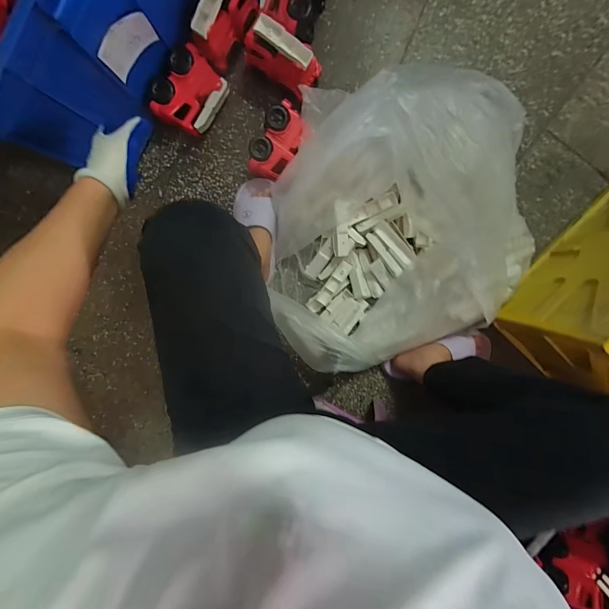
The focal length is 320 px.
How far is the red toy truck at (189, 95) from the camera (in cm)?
69.1
